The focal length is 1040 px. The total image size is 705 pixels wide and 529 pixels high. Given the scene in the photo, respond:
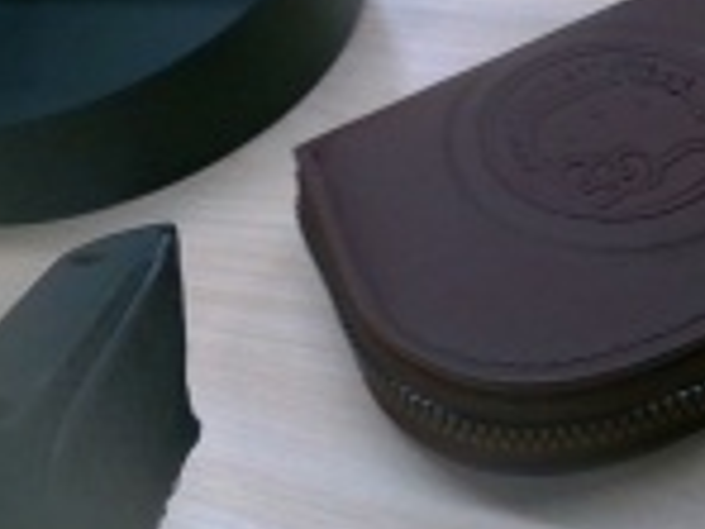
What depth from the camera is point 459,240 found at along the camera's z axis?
0.568 feet

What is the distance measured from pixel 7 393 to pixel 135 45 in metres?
0.226

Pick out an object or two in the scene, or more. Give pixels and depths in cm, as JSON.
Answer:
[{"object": "small zip pouch", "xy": [626, 207], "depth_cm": 17.0}]

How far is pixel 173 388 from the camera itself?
99 mm

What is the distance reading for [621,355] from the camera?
152 millimetres

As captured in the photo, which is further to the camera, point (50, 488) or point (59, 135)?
point (59, 135)

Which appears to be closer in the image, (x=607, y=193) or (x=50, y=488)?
(x=50, y=488)

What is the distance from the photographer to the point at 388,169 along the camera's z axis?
0.190 m

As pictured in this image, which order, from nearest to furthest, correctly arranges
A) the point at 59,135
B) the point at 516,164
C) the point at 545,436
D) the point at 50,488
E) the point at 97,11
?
the point at 50,488 → the point at 545,436 → the point at 516,164 → the point at 59,135 → the point at 97,11

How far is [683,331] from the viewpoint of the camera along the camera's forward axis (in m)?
0.153

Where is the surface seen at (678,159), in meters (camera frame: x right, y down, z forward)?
(0.056, -0.018, 0.175)

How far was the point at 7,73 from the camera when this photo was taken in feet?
0.958

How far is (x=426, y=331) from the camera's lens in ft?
0.533

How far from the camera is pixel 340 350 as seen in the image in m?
0.201

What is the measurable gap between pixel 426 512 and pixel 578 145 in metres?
0.069

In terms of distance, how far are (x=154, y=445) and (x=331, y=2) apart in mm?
182

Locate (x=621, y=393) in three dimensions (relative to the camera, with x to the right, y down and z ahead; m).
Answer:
(0.040, 0.019, 0.153)

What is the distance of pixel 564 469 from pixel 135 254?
96 millimetres
